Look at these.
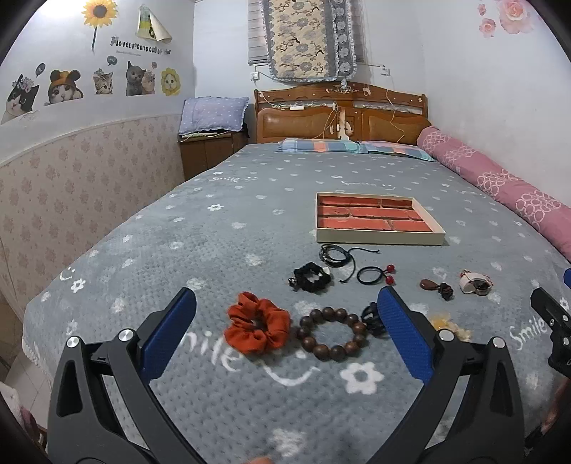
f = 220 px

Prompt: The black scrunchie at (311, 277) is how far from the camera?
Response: ~0.39 m

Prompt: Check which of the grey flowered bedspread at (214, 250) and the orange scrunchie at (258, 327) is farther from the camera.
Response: The grey flowered bedspread

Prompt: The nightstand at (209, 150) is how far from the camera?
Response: ~1.89 m

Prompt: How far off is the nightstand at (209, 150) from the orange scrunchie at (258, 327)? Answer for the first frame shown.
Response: ~1.95 m

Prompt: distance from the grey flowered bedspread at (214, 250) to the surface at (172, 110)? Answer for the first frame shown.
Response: ~1.95 m

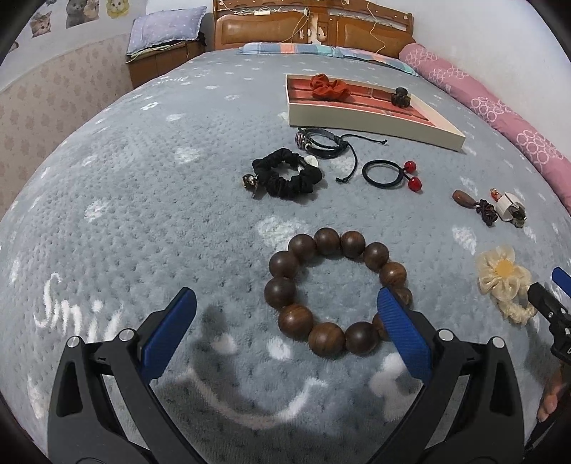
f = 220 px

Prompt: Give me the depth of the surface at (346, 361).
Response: ~0.10 m

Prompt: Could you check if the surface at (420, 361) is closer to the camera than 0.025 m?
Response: No

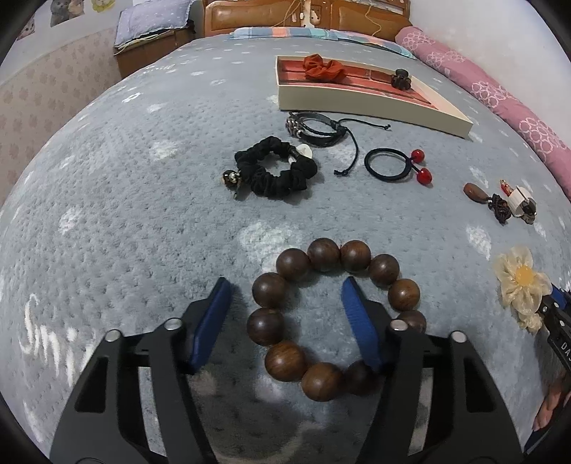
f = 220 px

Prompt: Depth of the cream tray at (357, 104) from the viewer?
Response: ~0.24 m

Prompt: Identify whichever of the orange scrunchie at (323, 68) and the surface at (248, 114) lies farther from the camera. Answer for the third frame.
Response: The orange scrunchie at (323, 68)

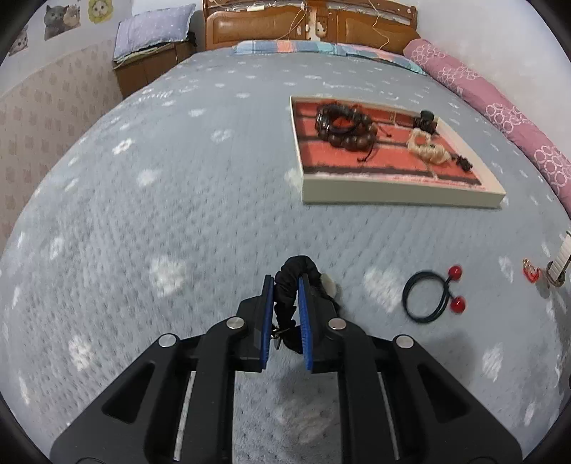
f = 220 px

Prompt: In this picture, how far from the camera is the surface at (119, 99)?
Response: ~1.18 m

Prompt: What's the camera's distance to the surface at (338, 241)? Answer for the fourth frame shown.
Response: ~0.20 m

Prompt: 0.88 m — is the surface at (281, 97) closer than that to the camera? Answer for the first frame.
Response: No

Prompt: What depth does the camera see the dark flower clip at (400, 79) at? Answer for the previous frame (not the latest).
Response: ~0.35 m

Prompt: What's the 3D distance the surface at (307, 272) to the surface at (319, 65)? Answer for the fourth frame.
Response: ~0.93 m

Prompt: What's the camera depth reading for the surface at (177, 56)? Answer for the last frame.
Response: ~1.08 m

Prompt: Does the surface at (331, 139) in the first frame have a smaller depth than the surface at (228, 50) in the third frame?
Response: No

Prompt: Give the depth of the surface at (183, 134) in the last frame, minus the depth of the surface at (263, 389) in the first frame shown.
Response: 0.12 m

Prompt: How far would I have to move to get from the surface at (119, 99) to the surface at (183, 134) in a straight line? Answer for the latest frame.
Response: ~1.71 m

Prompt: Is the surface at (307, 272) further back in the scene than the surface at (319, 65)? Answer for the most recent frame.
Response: No

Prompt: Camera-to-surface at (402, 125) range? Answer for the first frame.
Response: ~1.74 m

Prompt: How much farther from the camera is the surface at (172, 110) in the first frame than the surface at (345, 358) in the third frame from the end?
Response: 1.60 m

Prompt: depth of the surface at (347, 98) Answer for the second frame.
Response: ~0.40 m

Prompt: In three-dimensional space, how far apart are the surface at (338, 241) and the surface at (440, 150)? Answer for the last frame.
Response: ~0.24 m

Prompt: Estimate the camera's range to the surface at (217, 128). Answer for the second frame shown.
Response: ~0.28 m

